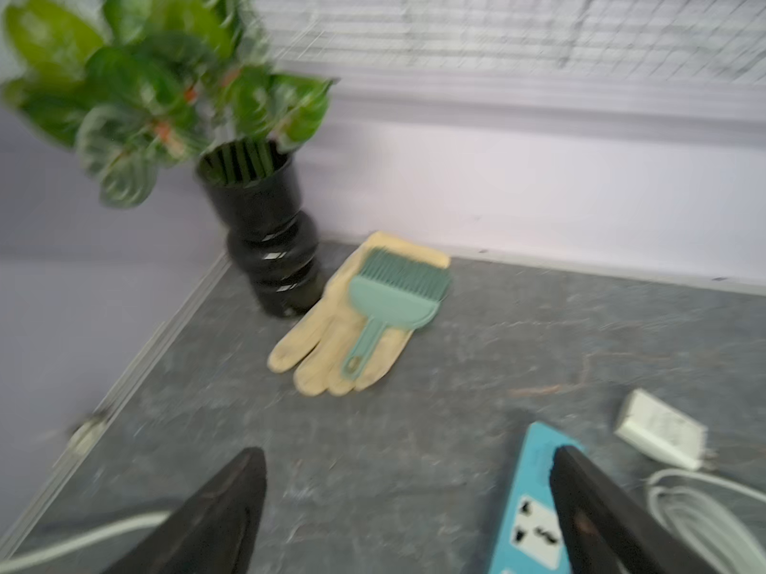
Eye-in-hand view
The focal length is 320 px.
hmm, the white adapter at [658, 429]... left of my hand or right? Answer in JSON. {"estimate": "right"}
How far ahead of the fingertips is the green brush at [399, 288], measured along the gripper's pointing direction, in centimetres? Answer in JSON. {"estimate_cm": 31.1}
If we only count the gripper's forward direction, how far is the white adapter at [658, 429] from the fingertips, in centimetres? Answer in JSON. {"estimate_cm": 15.0}
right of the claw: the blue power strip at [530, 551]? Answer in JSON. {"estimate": true}
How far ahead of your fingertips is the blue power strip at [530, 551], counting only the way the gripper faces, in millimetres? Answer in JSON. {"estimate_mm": 64}
